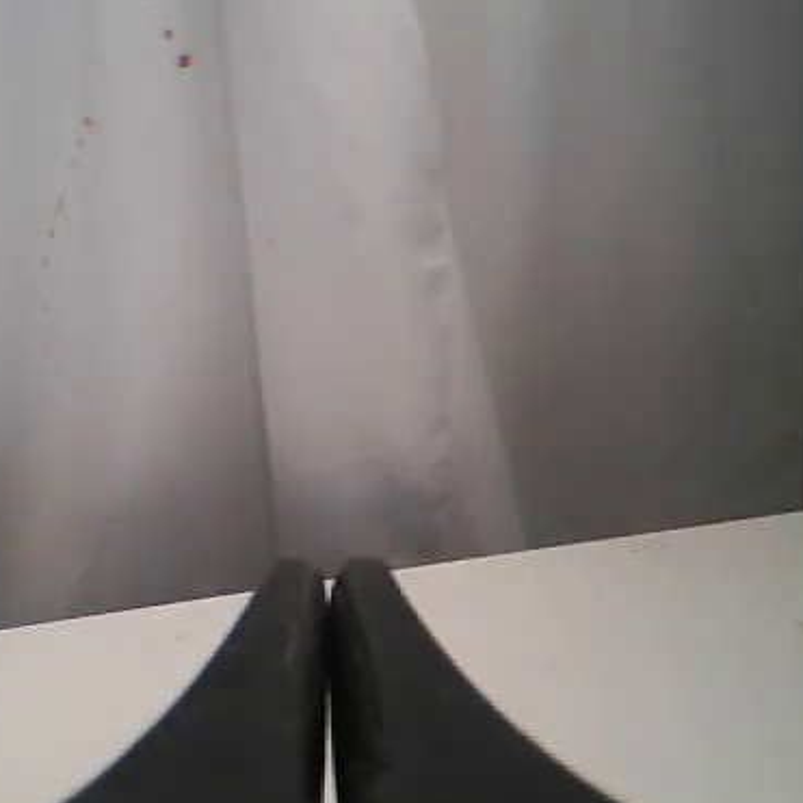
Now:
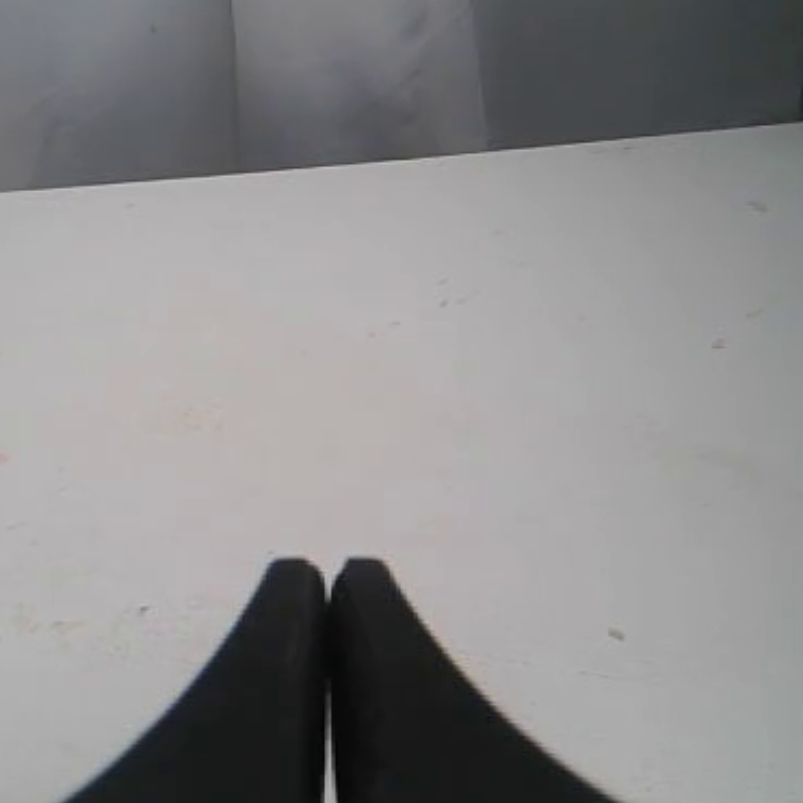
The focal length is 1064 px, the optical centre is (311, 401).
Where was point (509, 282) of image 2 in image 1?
[581, 755]
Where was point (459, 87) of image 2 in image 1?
[496, 470]
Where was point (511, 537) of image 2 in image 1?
out of view
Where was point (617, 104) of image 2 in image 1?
[652, 475]
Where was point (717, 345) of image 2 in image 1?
out of view
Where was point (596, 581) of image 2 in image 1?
out of view
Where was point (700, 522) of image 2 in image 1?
out of view
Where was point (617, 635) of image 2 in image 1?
out of view
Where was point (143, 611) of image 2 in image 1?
out of view
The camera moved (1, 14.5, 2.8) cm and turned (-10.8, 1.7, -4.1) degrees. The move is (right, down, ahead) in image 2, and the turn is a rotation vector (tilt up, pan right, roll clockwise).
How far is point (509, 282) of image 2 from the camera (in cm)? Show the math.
Match in image 1: (581, 755)
Lens distortion: small
Without the rotation = (581, 755) rotated by (10.8, -1.7, 4.1) degrees = (519, 558)
Parallax in y = 558 - 282 = 276 px
Pixels from centre = 558 - 401 = 157 px
Depth = (focal length * move down - pixels from centre * move ahead) / parallax = (1064 * 14.5 - 157 * 2.8) / 276 = (15428 - 439.6) / 276 = 14988.4 / 276 = 54.3 cm
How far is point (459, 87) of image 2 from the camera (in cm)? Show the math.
Match in image 1: (496, 470)
Lens distortion: small
Without the rotation = (496, 470) rotated by (10.8, -1.7, 4.1) degrees = (466, 281)
Parallax in y = 281 - 87 = 194 px
Pixels from centre = 281 - 401 = -120 px
Depth = (focal length * move down - pixels from centre * move ahead) / parallax = (1064 * 14.5 - (-120) * 2.8) / 194 = (15428 - (-336)) / 194 = 15764 / 194 = 81.3 cm
